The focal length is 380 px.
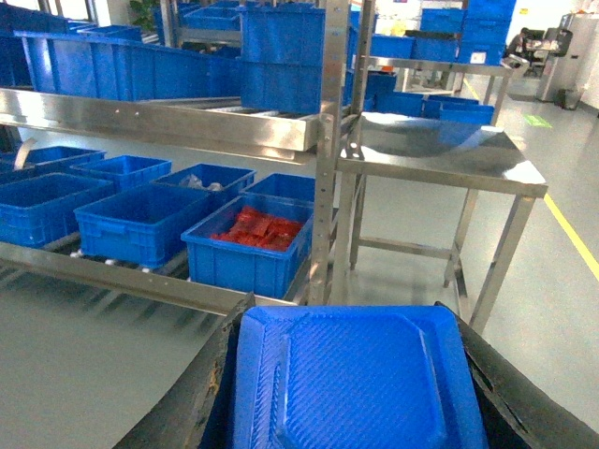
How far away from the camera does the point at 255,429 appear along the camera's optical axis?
2.51 inches

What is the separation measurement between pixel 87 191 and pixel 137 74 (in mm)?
687

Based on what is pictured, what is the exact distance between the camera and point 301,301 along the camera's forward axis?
118.1 cm

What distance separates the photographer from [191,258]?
3.946ft

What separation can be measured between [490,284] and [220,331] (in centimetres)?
119.8

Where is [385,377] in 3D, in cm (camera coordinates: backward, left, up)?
(-6.8, -1.4, -2.6)

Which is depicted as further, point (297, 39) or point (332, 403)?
point (297, 39)

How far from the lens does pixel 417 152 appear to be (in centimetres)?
113.8

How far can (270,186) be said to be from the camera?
193.4 centimetres

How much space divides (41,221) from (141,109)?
0.708 metres

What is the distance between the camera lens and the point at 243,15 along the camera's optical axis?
1.235 m

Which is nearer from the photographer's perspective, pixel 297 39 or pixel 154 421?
pixel 154 421

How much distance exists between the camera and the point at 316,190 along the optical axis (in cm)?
107.4

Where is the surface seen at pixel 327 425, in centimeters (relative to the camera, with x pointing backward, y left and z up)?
(-6.3, -0.3, -3.2)

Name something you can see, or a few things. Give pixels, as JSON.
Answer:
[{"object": "clear plastic bag", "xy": [198, 181]}, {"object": "blue bin", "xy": [141, 220]}]

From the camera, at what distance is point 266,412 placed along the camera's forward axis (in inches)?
2.55

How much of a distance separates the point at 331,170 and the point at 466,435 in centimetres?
98.2

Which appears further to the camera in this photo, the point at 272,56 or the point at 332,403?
the point at 272,56
